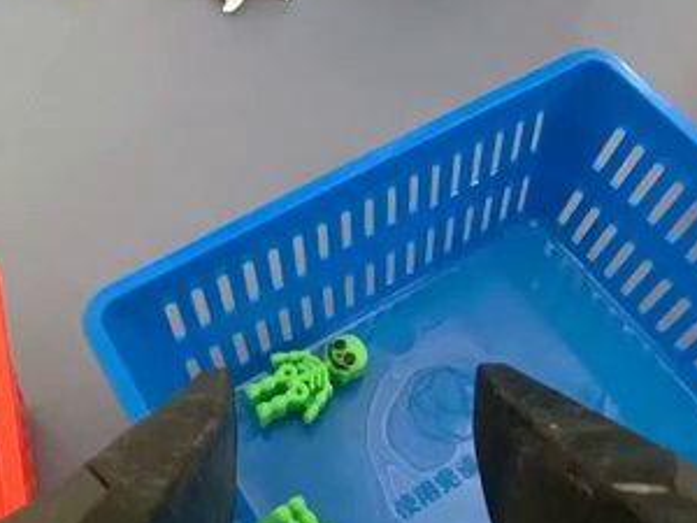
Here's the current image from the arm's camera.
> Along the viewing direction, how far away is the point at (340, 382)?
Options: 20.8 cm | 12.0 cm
20.8 cm
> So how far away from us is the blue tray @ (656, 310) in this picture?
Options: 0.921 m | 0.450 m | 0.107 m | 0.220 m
0.220 m
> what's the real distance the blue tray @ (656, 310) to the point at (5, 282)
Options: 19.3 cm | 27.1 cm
19.3 cm
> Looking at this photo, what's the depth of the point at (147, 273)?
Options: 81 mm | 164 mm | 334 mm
164 mm
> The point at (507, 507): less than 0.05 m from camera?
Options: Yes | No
No
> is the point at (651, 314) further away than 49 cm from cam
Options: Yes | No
No
